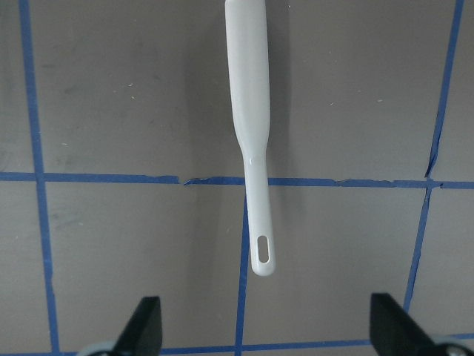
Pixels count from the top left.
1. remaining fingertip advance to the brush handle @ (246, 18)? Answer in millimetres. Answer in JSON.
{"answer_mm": 178}
